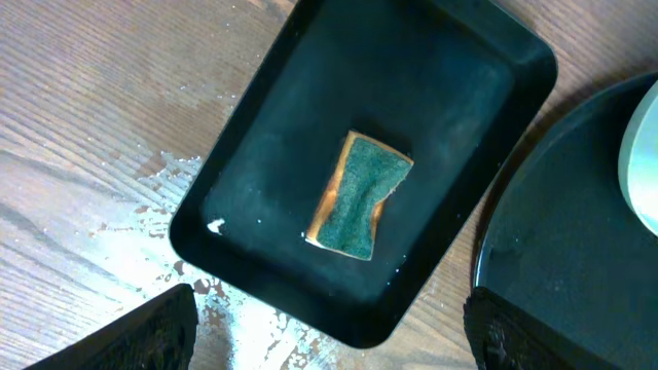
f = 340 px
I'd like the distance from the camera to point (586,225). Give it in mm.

306 mm

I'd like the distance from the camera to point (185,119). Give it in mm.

263 mm

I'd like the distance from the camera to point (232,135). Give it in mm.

245 mm

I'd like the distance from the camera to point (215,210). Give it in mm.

273 mm

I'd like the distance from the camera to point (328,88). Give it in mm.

268 mm

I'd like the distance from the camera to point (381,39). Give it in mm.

267 mm

